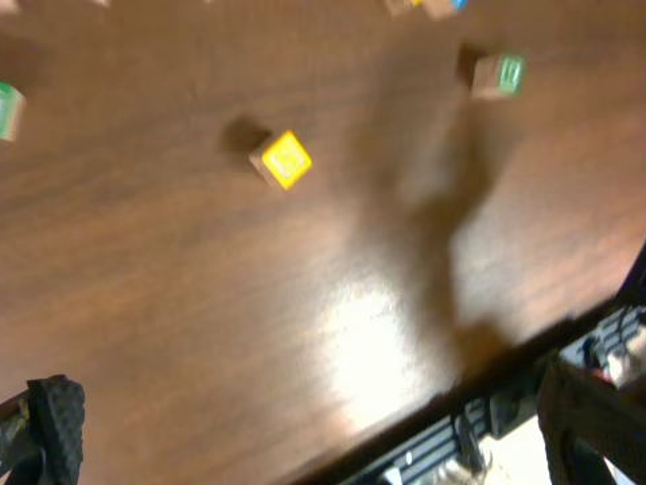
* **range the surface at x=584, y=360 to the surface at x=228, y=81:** 534 mm
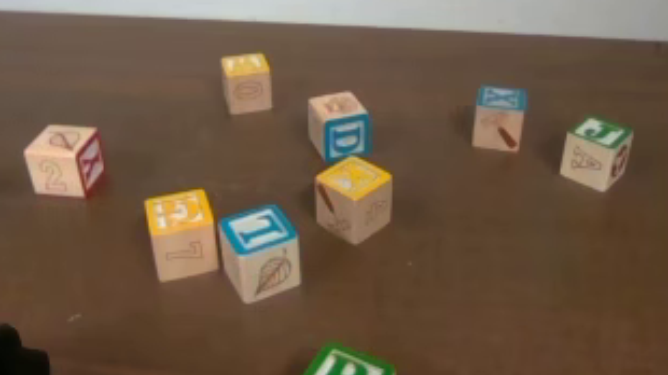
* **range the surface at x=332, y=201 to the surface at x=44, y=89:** 277 mm
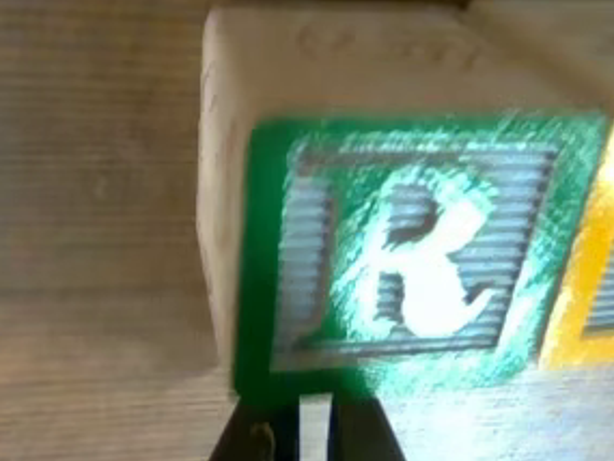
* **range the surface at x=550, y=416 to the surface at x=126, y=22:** 101 mm
